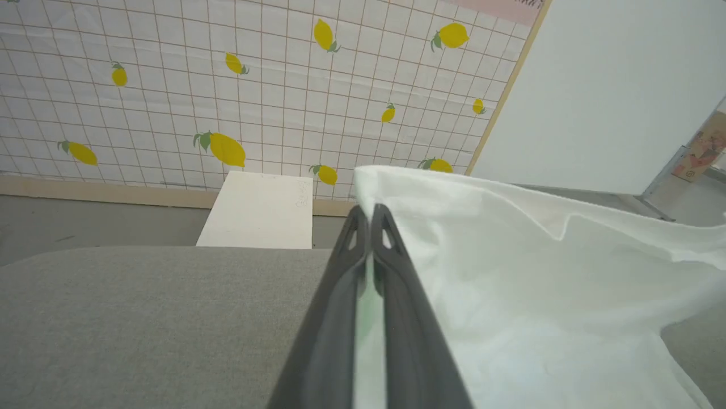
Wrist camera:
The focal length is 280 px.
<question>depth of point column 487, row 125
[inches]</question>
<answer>30.4 inches</answer>
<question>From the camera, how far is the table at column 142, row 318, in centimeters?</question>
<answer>20.8 centimeters</answer>
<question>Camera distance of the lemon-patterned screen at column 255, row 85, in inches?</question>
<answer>24.7 inches</answer>
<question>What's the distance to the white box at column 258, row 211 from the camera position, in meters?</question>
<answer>0.653 meters</answer>
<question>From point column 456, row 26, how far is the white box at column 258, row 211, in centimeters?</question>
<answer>61.4 centimeters</answer>
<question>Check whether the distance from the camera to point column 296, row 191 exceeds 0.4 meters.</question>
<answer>Yes</answer>
